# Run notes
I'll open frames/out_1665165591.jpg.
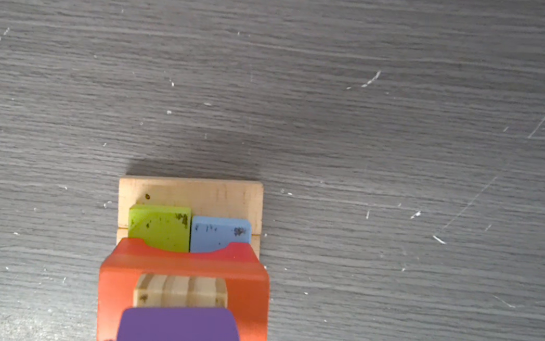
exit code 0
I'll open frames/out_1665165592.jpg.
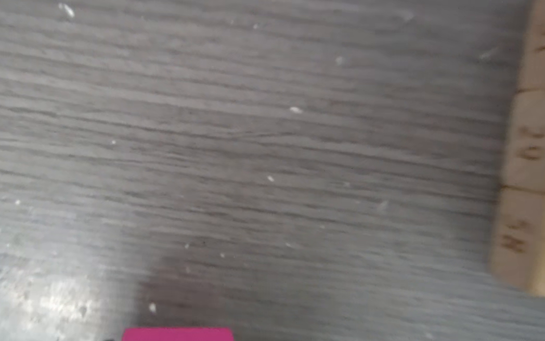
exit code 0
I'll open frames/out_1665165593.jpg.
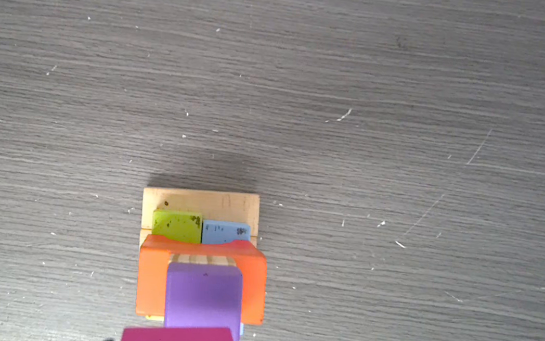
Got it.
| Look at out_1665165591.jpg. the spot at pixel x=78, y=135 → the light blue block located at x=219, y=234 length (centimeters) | 9.3 |
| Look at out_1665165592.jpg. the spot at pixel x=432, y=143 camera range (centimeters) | 11.1 |
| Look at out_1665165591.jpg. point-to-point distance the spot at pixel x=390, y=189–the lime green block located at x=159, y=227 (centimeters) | 12.4 |
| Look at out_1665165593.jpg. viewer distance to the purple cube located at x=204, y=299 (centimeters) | 13.4 |
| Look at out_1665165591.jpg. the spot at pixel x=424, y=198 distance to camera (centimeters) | 21.1 |
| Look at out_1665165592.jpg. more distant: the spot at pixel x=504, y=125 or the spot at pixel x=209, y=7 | spot at pixel x=504, y=125 |
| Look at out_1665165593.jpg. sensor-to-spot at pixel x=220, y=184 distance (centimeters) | 23.4 |
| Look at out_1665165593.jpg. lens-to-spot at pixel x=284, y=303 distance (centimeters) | 24.4 |
